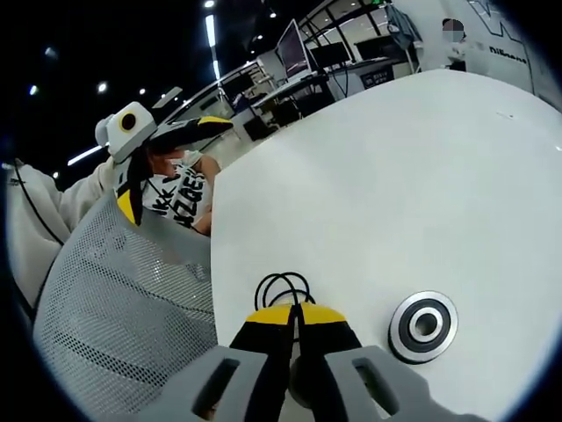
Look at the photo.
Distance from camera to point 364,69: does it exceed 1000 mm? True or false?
True.
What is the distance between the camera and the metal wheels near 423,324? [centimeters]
~7 cm.
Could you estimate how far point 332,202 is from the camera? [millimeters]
~198 mm.
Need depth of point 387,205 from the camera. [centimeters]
~16 cm.
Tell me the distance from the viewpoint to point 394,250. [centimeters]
~13 cm.
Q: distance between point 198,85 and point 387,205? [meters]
~5.86 m.
